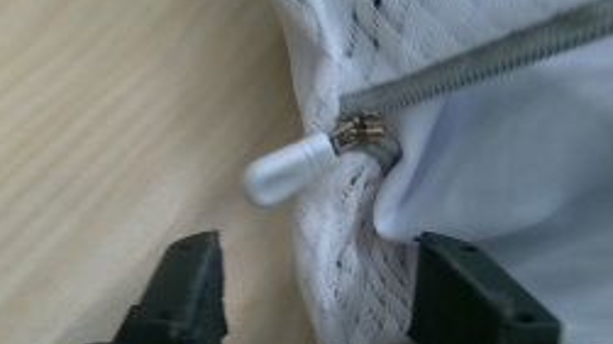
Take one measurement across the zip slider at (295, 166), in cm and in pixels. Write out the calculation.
Physical size ≈ 2.8 cm
Edges: (245, 192), (385, 122)
Apparent size = √((385 − 245)² + (192 − 122)²) = 157 px
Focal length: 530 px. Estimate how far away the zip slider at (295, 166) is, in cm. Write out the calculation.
Depth = focal length × physical size / apparent size = 530 × 2.8 / 157 = 9.5 cm
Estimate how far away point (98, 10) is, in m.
0.170
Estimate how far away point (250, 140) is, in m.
0.156
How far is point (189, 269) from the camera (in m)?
0.087
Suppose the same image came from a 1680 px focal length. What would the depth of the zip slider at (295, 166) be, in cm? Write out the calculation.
Depth = focal length × physical size / apparent size = 1680 × 2.8 / 157 = 30.0 cm
